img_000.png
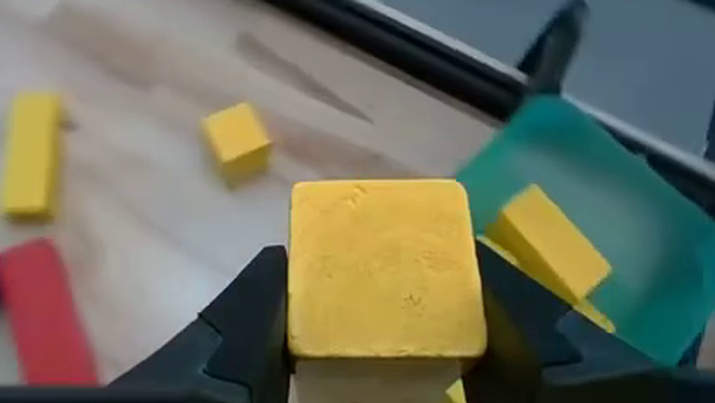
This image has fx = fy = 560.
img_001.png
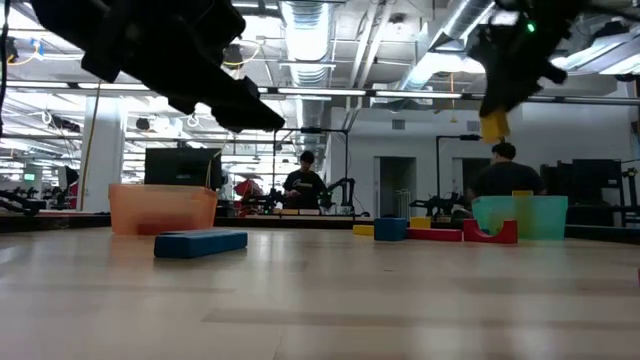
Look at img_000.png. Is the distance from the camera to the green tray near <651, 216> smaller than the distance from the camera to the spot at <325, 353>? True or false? false
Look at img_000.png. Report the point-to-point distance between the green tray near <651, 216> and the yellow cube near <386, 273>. ~277 mm
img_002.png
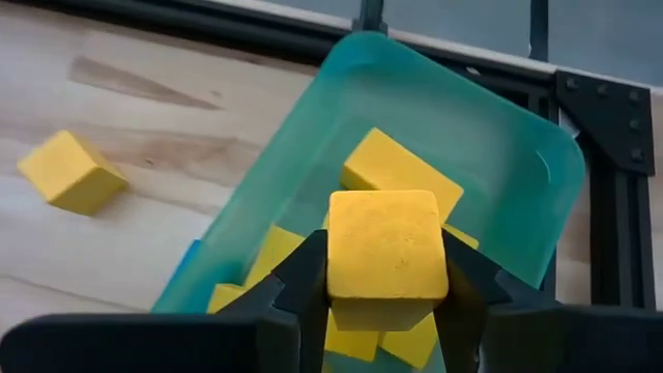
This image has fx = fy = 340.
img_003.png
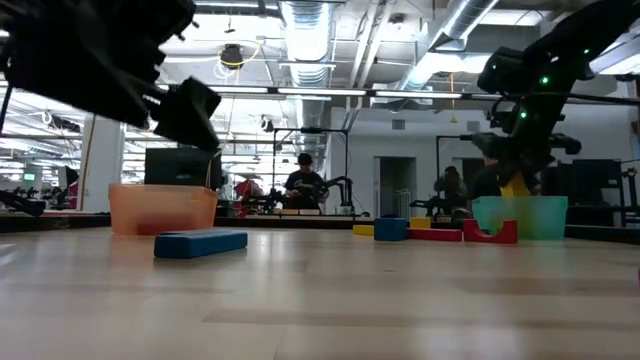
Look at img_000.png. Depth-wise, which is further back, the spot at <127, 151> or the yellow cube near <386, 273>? the spot at <127, 151>
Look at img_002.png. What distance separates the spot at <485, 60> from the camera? ~219 mm
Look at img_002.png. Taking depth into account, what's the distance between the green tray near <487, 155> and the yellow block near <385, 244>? ~154 mm
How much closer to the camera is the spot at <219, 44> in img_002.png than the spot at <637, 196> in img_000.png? 84 mm
